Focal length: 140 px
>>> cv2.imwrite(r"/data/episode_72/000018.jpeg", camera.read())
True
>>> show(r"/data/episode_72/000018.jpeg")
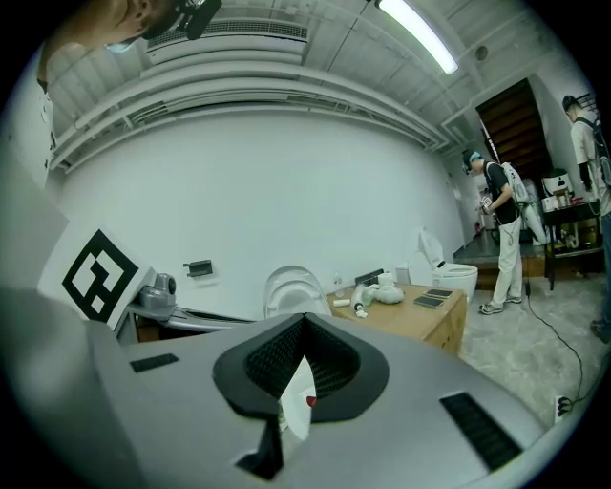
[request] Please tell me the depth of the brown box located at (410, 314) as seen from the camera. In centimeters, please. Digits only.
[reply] 54.6
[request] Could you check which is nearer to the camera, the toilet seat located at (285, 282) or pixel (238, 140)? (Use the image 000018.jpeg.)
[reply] toilet seat located at (285, 282)
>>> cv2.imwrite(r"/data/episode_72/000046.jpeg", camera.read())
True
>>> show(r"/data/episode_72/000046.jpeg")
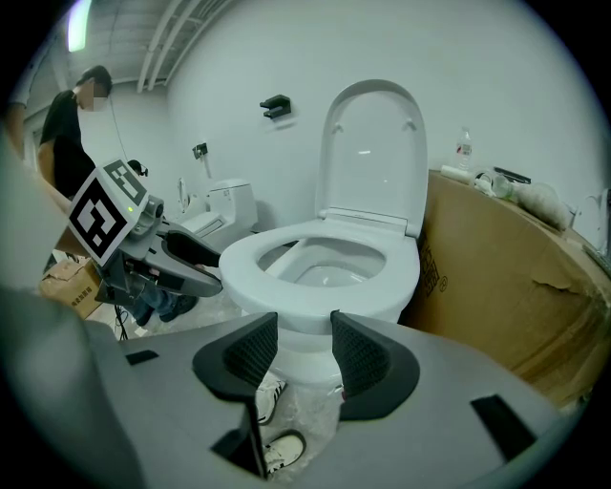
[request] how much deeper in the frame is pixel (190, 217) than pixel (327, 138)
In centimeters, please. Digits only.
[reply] 87.9
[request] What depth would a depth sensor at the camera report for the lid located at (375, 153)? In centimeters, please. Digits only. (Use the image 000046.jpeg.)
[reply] 41.7
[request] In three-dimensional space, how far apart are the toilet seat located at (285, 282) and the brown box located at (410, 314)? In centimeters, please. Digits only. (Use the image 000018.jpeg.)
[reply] 65.7
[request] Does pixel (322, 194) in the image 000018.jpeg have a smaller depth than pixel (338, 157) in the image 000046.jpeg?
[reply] No.
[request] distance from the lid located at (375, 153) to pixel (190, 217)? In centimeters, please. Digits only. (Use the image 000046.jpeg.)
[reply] 179.8
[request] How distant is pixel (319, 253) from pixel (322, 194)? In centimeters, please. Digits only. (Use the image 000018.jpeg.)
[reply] 51.7
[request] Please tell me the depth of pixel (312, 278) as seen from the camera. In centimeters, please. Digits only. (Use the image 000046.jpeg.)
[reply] 52.1
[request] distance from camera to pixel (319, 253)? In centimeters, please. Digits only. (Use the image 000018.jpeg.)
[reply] 114.7
